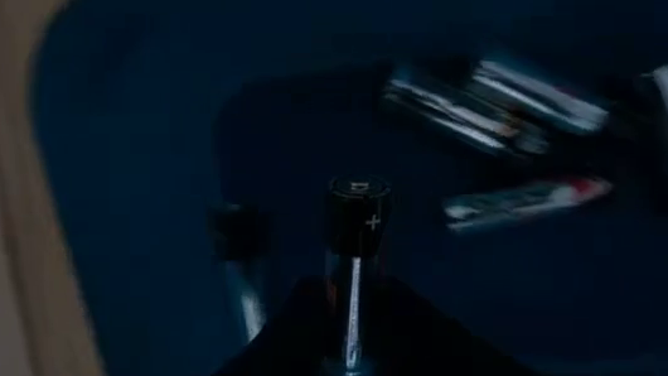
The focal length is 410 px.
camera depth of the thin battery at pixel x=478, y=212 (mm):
121
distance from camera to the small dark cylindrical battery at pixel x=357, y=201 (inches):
3
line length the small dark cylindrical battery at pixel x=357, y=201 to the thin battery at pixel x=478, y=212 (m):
0.06
